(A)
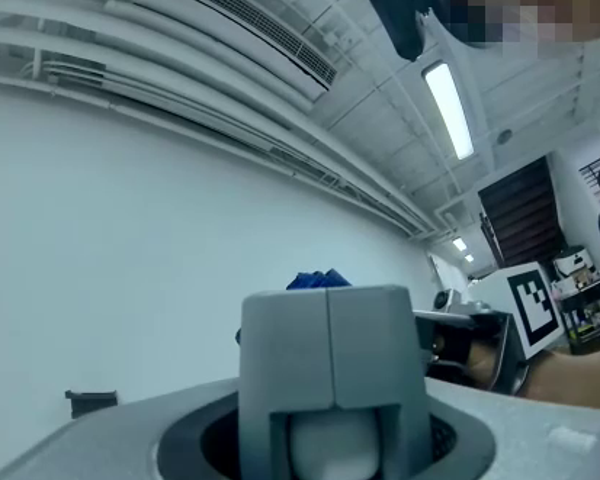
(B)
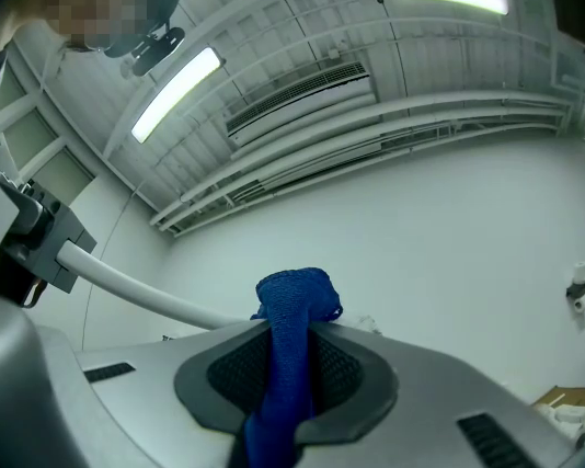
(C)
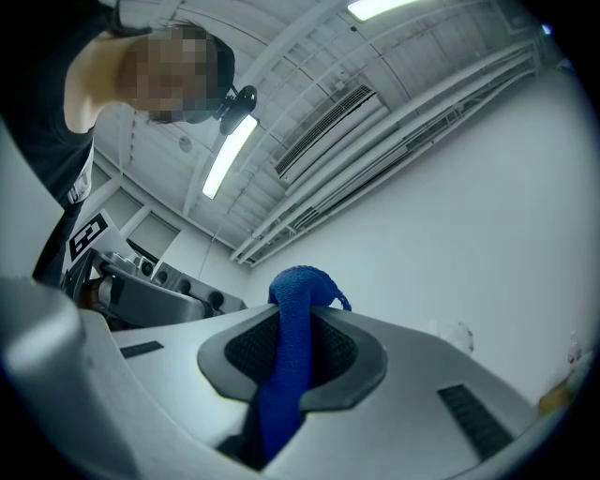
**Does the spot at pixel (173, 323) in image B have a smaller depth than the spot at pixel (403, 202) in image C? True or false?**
false

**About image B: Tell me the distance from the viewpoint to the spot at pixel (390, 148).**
1.34 meters

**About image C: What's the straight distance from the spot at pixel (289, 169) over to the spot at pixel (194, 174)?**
1.30 meters

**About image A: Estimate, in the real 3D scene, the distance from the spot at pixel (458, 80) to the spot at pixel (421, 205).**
2.11 meters

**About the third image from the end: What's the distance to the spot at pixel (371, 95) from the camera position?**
1.61 meters

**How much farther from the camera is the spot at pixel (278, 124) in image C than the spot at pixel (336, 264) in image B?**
0.30 meters

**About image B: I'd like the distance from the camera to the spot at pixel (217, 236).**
1.85 meters

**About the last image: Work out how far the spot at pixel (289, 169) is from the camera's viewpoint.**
1.44 meters

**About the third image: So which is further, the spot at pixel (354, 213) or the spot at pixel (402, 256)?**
the spot at pixel (354, 213)

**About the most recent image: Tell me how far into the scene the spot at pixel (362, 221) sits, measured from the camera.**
1.30 meters

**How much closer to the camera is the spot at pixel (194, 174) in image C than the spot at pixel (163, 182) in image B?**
0.40 meters

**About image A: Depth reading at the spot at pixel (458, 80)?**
1.35 meters

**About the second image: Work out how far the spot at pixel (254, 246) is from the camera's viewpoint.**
1.45 meters

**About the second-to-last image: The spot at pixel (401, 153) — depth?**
1.19 meters

